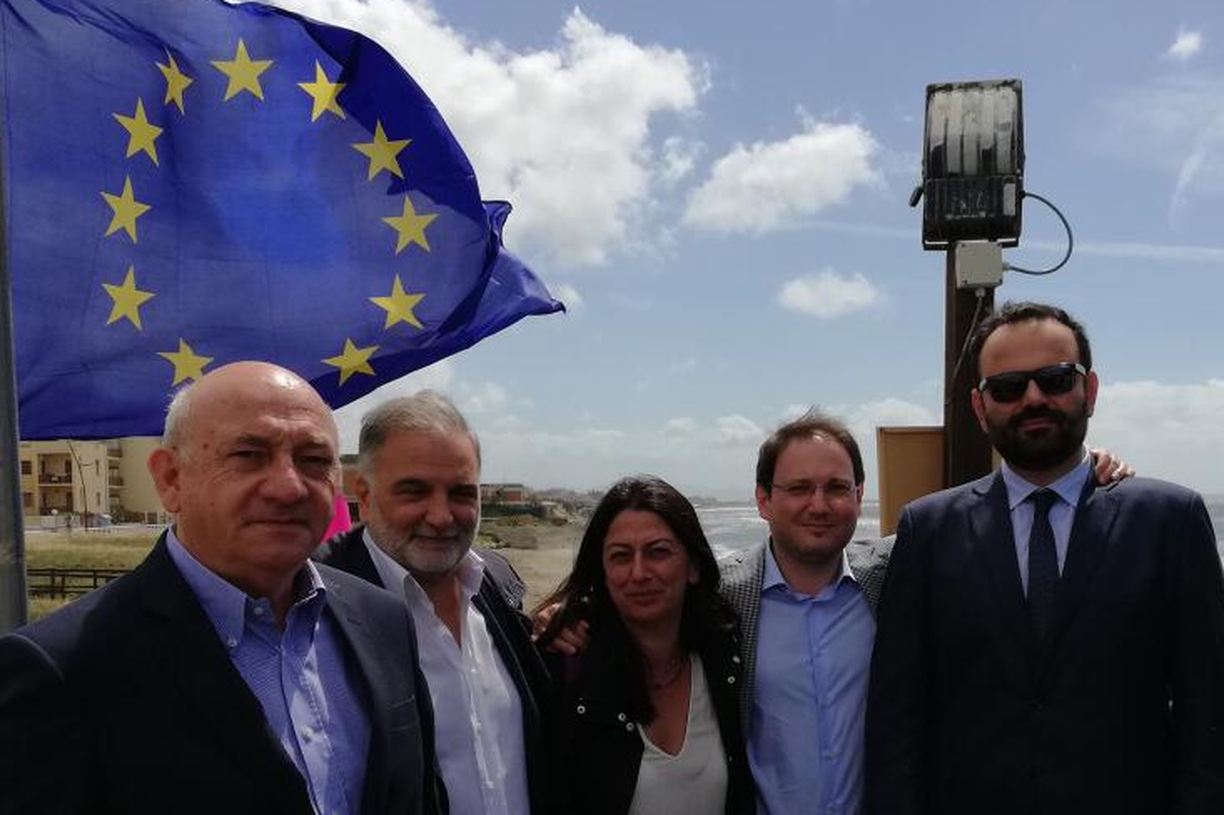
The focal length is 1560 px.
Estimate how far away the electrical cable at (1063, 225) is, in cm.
369.0
